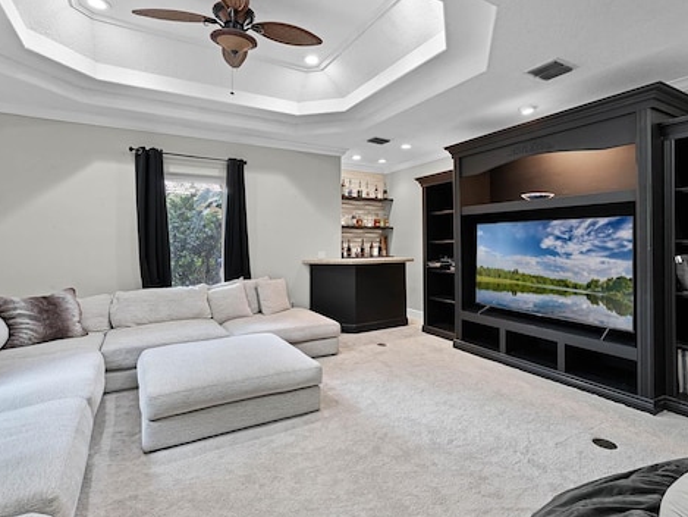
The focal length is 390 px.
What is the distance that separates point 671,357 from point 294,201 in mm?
4207

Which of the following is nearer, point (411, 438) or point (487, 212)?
point (411, 438)

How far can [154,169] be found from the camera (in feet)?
14.1

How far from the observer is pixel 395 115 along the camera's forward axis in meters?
3.87

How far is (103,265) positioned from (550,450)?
4.35 metres

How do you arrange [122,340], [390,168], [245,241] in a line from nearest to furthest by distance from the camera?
[122,340] < [245,241] < [390,168]

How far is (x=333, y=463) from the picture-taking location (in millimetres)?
2151

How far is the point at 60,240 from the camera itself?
160 inches

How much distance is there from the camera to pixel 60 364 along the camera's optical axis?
266cm

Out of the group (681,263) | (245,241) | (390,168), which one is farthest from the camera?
(390,168)

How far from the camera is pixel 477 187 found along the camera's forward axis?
4.40 m

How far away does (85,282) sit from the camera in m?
4.16

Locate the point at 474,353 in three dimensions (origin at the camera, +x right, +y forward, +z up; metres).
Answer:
(1.40, 4.07, -0.99)

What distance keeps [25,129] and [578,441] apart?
17.3ft

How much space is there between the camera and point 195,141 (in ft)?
15.1

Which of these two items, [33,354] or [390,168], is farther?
[390,168]

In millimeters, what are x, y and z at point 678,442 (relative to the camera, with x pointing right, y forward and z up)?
(2000, 2248, -1092)

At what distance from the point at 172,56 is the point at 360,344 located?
3481mm

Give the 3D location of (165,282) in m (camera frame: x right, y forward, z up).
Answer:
(-1.94, 4.37, -0.25)

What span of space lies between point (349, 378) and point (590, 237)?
7.78ft

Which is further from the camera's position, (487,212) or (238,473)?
(487,212)

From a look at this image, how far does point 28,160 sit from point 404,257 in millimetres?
4457

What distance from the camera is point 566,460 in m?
2.10
